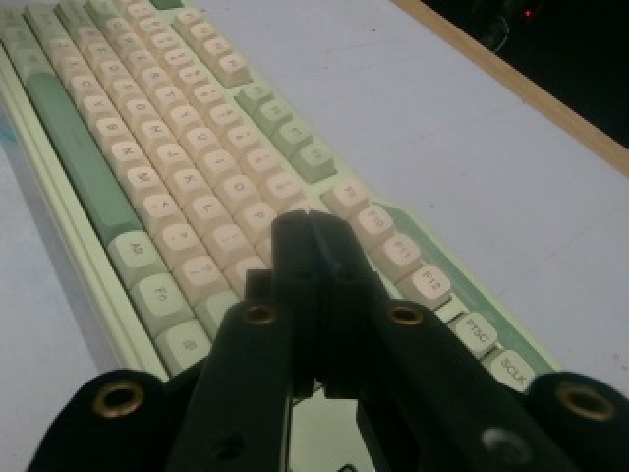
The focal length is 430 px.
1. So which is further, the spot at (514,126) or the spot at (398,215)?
the spot at (514,126)
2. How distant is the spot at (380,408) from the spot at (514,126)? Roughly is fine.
0.37m
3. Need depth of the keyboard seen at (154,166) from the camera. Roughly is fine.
0.20m
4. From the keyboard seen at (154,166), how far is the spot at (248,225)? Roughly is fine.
0.06m
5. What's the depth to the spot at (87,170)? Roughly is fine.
0.19m
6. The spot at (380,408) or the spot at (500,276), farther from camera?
the spot at (500,276)
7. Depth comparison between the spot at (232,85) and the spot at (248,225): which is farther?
the spot at (232,85)
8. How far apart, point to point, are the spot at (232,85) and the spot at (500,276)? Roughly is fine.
0.19m
